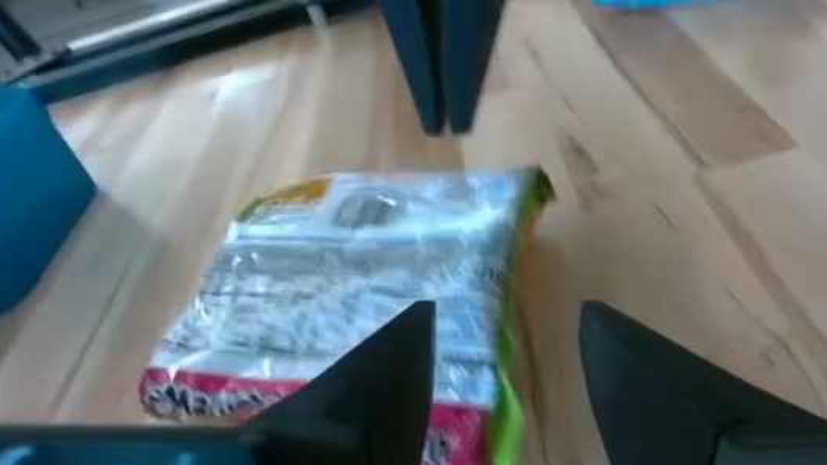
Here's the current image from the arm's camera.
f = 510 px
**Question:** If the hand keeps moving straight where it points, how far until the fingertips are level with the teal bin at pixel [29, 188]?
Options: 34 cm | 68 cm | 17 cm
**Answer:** 17 cm

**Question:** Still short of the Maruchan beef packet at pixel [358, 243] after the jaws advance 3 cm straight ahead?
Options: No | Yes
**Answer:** Yes

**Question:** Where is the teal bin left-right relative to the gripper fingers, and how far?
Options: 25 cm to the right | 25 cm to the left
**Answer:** 25 cm to the left

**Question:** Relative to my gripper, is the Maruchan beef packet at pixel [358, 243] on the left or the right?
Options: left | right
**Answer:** left

